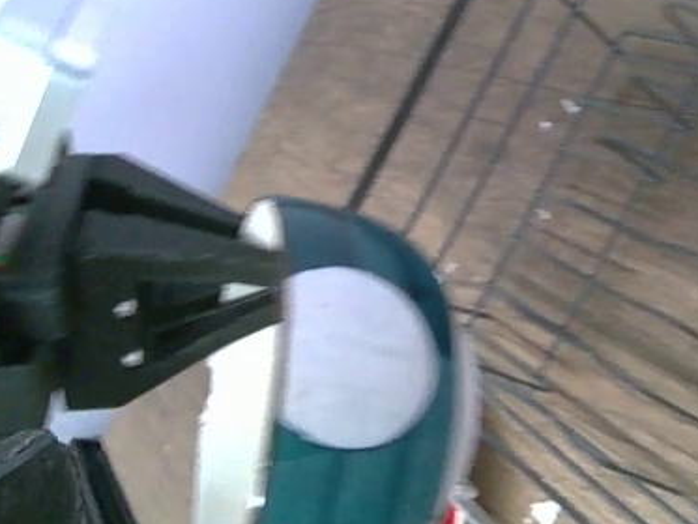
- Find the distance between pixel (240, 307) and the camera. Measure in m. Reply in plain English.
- Pixel (240, 307) is at a depth of 0.247 m.
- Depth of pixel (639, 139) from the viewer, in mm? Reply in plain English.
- Measured from the camera, pixel (639, 139) is 393 mm away.
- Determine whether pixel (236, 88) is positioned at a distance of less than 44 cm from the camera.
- Nope
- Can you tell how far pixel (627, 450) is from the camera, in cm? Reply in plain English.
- Measured from the camera, pixel (627, 450) is 34.7 cm away.
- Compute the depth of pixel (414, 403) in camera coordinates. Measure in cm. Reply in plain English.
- In this image, the depth of pixel (414, 403) is roughly 16.8 cm.
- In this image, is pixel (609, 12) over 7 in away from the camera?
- Yep
